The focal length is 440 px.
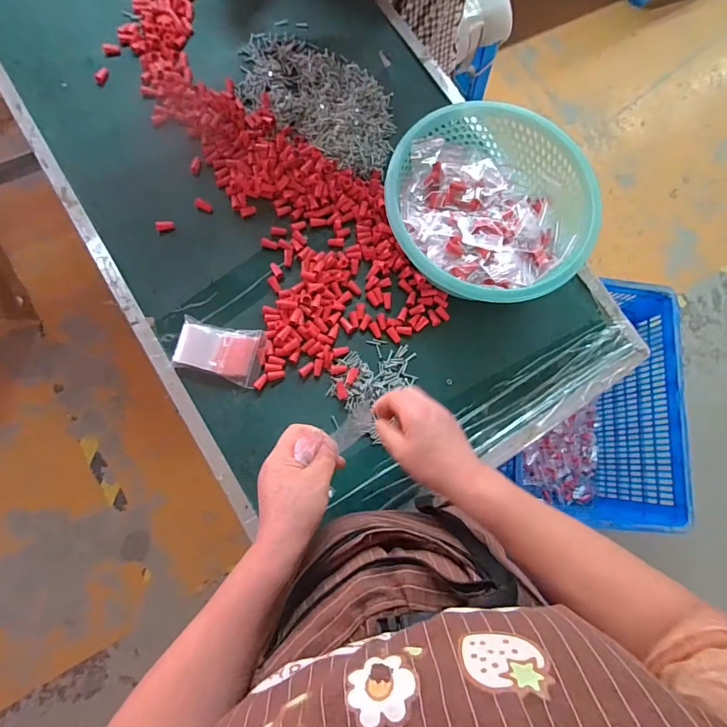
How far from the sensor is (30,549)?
1.248 m

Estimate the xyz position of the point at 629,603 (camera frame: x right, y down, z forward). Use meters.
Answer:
(0.194, 0.175, 0.316)

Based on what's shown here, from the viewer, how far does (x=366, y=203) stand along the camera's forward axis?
0.632m

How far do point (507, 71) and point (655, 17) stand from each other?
0.836 m

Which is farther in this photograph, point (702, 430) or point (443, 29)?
point (702, 430)

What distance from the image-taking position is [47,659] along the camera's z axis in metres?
1.190

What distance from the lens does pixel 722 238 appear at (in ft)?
5.103

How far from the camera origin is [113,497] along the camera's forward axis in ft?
3.988

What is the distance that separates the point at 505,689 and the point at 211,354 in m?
0.481

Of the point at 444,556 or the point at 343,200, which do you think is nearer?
the point at 444,556

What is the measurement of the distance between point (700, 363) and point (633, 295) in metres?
0.518

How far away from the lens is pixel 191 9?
692mm

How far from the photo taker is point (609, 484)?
1.282 meters

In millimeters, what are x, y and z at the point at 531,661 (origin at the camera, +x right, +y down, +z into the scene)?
(81, 144, 210)

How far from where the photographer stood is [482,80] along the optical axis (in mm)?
1242

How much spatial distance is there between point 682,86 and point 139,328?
223.1cm

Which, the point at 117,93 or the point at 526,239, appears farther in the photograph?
the point at 117,93

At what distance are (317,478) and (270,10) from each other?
2.472 ft

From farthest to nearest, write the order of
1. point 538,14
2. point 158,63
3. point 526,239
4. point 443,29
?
point 538,14
point 443,29
point 158,63
point 526,239

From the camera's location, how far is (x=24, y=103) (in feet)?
2.111

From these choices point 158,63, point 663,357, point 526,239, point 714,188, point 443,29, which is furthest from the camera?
point 714,188

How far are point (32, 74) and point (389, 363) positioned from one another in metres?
0.677

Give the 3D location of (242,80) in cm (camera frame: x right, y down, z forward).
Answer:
(-18.6, -43.7, 67.7)
